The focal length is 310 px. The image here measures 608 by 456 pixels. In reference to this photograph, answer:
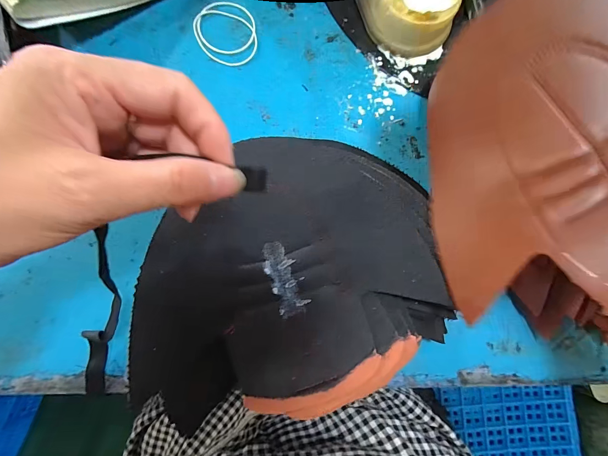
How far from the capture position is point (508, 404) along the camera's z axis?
26.17 inches

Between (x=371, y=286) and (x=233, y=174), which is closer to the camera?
(x=233, y=174)

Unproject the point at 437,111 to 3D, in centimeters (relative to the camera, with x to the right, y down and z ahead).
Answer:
(8.8, -7.6, 20.3)

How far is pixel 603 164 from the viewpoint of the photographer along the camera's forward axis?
16.4cm

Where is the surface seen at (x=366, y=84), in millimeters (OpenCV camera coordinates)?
(59, -135, 292)

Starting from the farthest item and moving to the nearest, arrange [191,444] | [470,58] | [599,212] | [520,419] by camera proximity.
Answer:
[520,419] > [191,444] > [470,58] > [599,212]

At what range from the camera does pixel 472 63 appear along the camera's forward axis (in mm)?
189

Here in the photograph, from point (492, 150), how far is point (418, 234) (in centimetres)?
6.6

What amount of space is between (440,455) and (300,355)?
0.201 m

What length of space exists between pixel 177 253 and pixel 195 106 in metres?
0.106

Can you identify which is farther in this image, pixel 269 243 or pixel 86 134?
pixel 269 243

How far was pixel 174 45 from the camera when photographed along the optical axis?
10.91 inches

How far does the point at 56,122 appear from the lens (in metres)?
0.109

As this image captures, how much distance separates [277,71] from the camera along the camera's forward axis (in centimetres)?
28.4

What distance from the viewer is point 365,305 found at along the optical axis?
0.207m

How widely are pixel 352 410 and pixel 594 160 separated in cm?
27.2

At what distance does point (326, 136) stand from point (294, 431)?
0.288m

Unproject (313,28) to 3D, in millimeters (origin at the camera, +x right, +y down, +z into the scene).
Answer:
(9, -189, 295)

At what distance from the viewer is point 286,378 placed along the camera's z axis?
0.632 ft

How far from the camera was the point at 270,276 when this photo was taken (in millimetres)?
205

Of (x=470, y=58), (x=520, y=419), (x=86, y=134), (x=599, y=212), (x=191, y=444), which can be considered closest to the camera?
(x=86, y=134)

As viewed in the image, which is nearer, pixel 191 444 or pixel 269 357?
pixel 269 357

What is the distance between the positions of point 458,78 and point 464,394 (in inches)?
27.64
